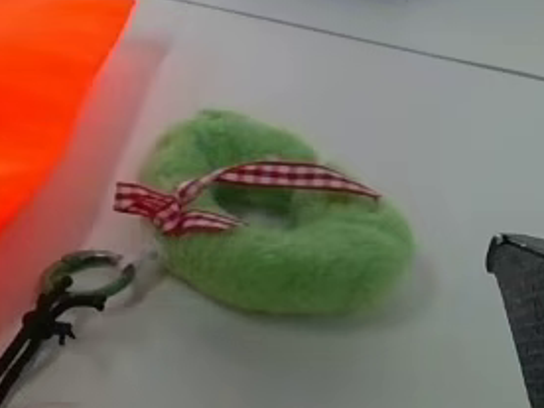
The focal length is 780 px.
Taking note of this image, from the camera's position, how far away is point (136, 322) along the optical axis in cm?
18.2

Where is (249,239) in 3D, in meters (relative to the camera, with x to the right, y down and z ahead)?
(-0.006, 0.008, 0.181)

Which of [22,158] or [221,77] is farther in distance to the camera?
[221,77]

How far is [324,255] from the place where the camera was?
0.182 m

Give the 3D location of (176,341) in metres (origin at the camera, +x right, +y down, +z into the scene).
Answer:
(-0.022, 0.032, 0.178)

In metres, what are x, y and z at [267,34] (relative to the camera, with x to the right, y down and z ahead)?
(-0.003, -0.069, 0.319)

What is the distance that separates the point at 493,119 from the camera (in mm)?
269

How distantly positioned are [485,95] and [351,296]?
12.6 cm

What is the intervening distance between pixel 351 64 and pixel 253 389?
16.4 centimetres

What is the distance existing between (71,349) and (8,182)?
5.1cm

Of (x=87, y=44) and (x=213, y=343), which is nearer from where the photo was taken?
(x=213, y=343)

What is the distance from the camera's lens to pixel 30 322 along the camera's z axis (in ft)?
0.578

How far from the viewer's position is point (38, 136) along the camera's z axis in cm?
22.3

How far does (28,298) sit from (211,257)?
0.155ft

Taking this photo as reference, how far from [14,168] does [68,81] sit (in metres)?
0.051

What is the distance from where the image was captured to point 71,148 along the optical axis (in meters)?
0.240

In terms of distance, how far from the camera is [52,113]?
232mm

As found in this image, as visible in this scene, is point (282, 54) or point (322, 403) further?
point (282, 54)

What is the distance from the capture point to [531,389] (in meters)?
0.098

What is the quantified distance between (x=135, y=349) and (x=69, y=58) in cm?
11.9

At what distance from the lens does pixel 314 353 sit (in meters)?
0.177
